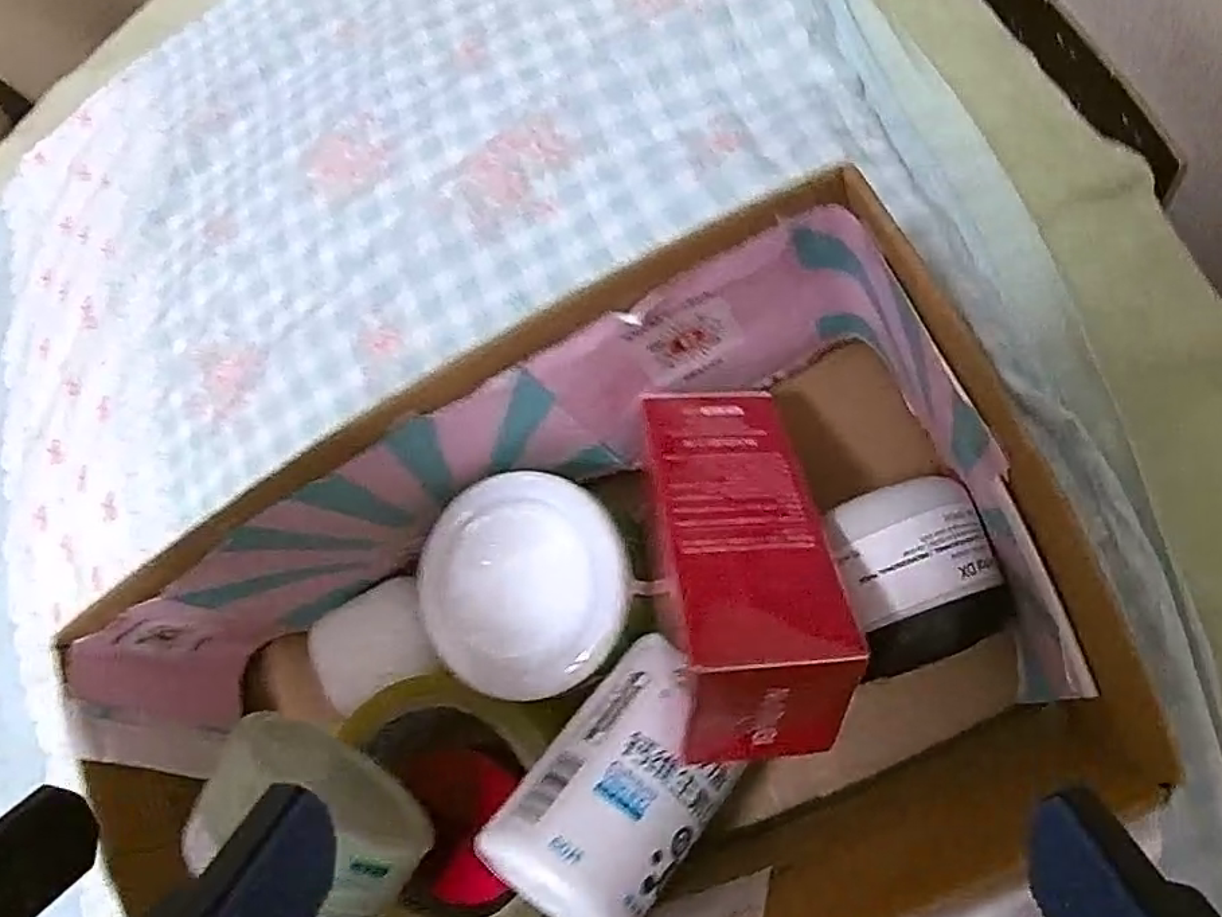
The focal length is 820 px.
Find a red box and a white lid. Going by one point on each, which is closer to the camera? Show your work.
Red box: pixel (750, 592), depth ~ 19.1 cm
White lid: pixel (526, 592), depth ~ 24.1 cm
Comparison: 19.1 < 24.1
Closer to the camera: red box
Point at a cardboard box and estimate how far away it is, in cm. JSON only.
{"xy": [922, 841], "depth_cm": 18.8}
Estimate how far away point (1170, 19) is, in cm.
34.0
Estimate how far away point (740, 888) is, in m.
0.213
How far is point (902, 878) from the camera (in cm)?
17.3
